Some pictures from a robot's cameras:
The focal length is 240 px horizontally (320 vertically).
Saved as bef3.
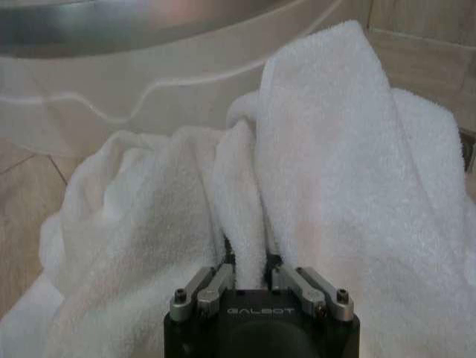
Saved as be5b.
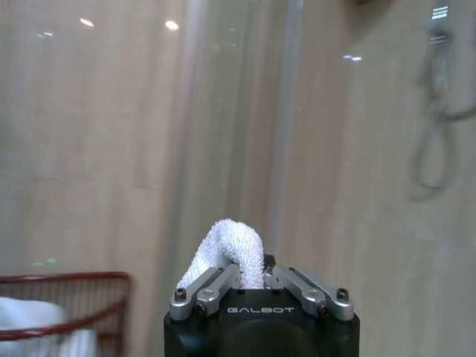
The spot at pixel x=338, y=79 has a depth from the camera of 96.1 cm.
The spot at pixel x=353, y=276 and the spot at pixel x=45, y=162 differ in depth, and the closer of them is the spot at pixel x=45, y=162.
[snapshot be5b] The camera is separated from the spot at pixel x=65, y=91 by 57.2 cm.
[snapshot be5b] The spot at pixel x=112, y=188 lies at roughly 62.4 cm from the camera.
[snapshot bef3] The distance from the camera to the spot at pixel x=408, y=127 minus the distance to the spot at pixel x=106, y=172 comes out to -9.2 cm.
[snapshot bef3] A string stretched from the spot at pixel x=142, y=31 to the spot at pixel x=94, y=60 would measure 9.1 cm.
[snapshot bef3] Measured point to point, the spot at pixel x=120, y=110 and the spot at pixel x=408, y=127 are 42.1 cm apart.
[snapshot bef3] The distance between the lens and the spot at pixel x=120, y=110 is 42.1 cm.
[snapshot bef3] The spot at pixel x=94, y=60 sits 39.2 cm from the camera.
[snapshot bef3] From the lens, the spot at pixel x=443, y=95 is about 49.5 cm away.
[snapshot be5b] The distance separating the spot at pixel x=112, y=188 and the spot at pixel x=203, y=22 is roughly 42.7 cm.
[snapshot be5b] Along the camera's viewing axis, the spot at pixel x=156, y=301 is 63.1 cm out.
